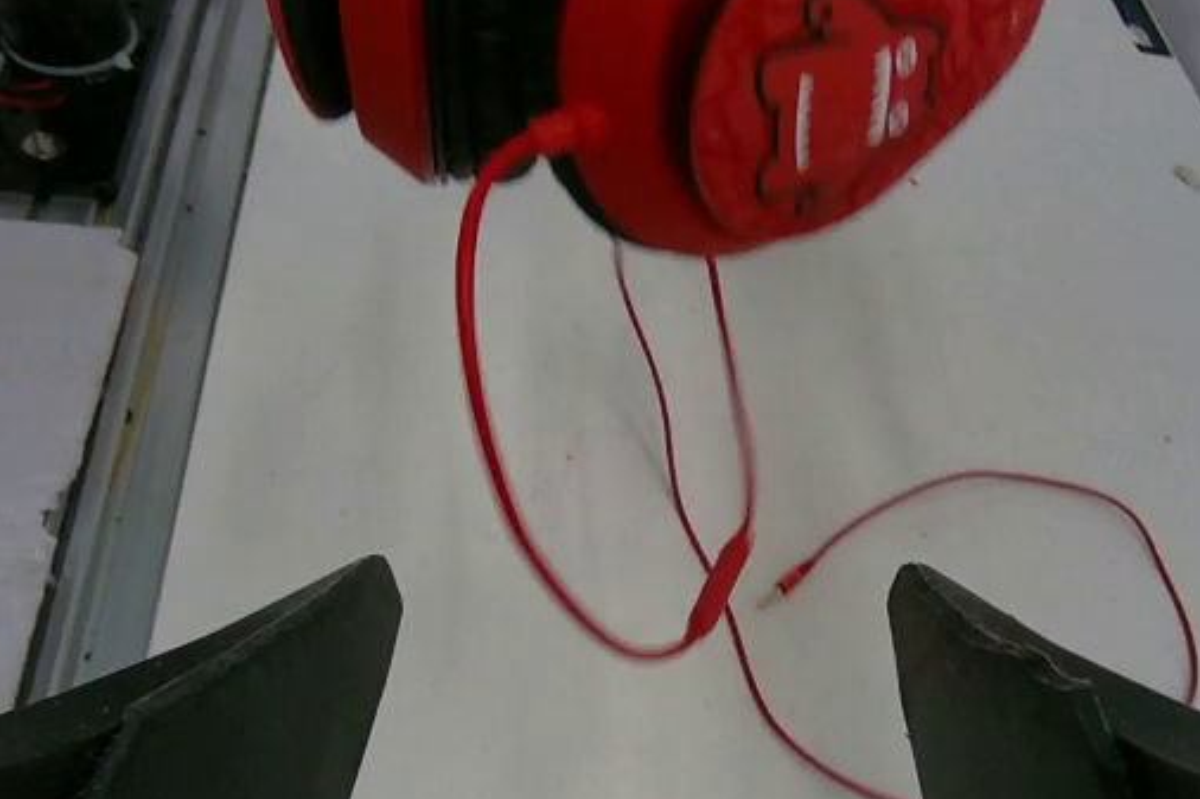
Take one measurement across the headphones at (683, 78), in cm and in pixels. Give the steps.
Actual size ≈ 14.2 cm
Opposite edges: (292, 78), (1001, 78)
Apparent size = 1001 − 292 = 709 px
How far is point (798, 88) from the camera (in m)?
0.156
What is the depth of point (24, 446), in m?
0.403
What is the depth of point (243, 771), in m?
0.099
